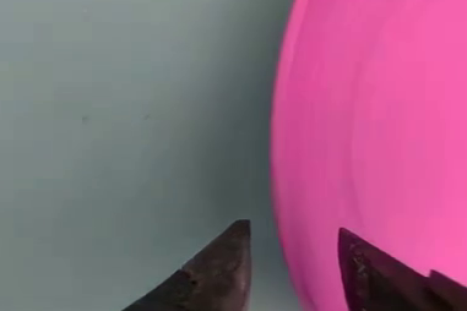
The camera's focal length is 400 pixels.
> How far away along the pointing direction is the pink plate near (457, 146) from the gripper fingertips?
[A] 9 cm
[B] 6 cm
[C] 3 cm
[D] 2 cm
C
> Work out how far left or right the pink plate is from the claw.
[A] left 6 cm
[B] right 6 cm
B
